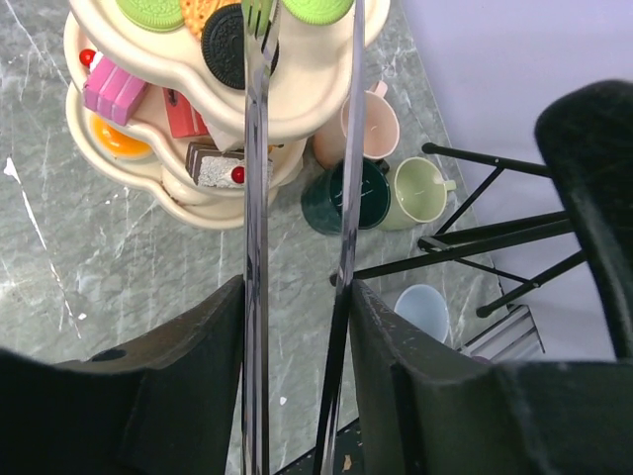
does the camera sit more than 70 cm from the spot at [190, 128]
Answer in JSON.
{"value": false}
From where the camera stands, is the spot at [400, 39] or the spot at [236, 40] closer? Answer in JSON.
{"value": "spot at [236, 40]"}
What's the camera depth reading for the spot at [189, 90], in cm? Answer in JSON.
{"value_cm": 22.5}
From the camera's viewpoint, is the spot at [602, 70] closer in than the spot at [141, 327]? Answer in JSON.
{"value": false}
